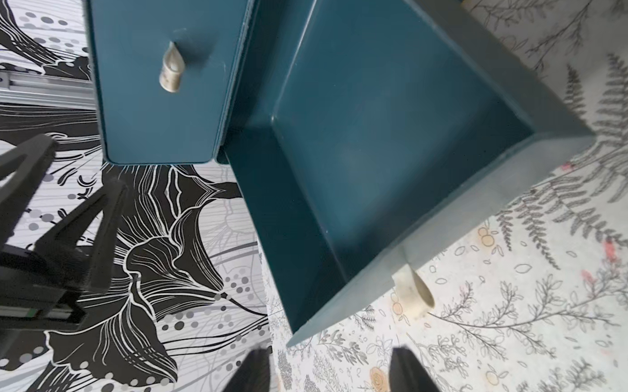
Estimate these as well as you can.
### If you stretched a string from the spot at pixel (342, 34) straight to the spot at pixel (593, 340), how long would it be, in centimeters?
23.6

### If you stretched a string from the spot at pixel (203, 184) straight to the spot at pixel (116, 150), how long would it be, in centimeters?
45.9

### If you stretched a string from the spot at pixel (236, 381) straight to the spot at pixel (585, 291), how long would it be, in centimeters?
19.5

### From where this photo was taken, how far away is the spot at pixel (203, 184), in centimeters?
67.0

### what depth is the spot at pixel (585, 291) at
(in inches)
6.5

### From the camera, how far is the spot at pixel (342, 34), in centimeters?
21.4

